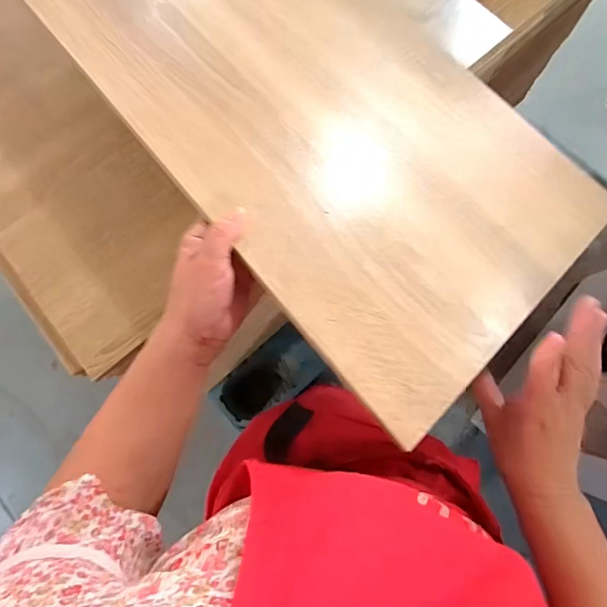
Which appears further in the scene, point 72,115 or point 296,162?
point 72,115

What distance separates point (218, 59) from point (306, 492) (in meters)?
0.39

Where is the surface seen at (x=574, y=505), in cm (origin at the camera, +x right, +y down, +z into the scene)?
(21.6, 15.6, 36.8)

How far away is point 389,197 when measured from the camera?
386mm

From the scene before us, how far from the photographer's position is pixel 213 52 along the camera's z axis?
0.41 metres

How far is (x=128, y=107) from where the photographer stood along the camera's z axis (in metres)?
0.37

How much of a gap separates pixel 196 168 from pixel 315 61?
18.3 cm

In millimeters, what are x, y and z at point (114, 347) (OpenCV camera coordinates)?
(-186, 38, 446)

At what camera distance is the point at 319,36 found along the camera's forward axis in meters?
0.44

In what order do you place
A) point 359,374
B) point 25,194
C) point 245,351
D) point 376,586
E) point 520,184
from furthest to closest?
point 245,351, point 25,194, point 520,184, point 359,374, point 376,586

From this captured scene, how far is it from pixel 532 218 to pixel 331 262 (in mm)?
211

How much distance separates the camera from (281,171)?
379mm

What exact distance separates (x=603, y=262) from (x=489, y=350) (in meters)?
1.40

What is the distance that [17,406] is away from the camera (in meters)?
1.40

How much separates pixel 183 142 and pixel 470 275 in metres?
0.28

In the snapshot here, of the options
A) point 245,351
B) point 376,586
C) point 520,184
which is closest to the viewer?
point 376,586

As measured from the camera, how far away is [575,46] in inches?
56.75

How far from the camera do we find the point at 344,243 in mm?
366

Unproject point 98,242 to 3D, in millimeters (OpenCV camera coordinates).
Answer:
(-217, -68, 462)

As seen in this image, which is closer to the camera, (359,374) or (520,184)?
(359,374)

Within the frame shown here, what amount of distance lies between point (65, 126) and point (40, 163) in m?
0.05

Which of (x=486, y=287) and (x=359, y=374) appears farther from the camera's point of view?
(x=486, y=287)

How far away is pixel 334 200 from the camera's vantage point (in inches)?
14.77
